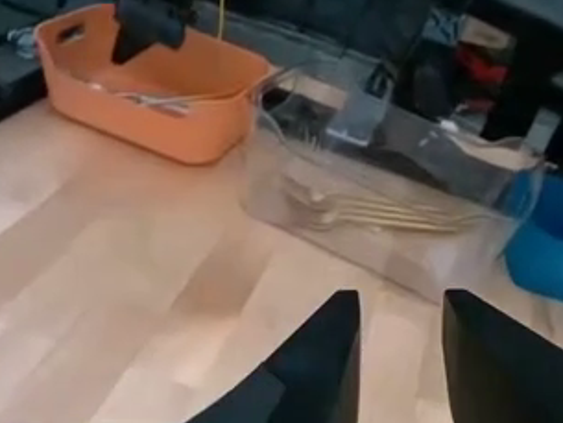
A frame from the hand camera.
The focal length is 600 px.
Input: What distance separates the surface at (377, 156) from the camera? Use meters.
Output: About 0.663 m from the camera.
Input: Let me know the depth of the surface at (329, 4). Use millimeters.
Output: Roughly 3481 mm.
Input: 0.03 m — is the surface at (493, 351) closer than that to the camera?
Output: Nope
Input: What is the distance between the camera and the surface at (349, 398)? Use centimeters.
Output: I'd estimate 8.0 cm.
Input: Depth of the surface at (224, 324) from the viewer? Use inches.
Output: Looks like 17.2 in.
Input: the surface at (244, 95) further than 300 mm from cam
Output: Yep
